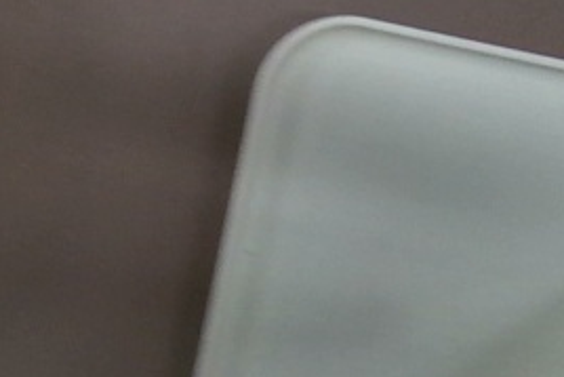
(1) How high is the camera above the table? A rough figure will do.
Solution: The camera is at 32 cm.
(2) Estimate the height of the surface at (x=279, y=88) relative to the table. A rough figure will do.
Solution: It's 0 cm up.
